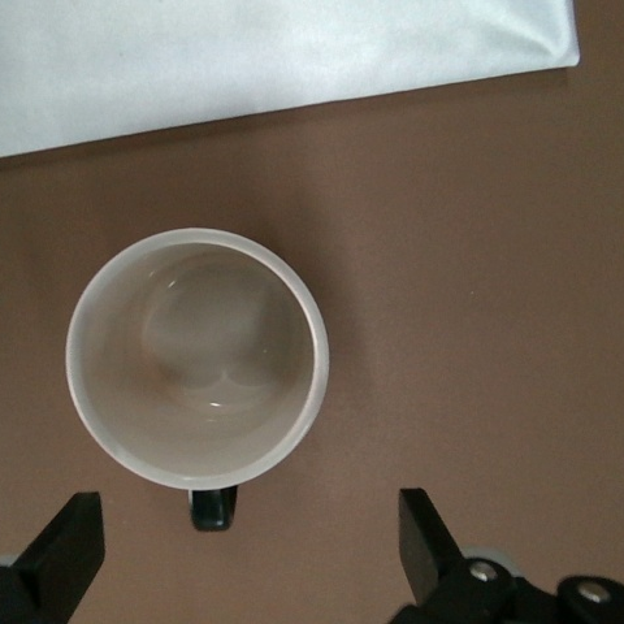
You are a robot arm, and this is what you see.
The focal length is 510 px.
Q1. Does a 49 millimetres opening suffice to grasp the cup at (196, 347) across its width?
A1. Nope.

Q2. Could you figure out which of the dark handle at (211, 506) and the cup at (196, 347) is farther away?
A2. The cup.

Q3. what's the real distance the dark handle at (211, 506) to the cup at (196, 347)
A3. Approximately 0.086 metres.

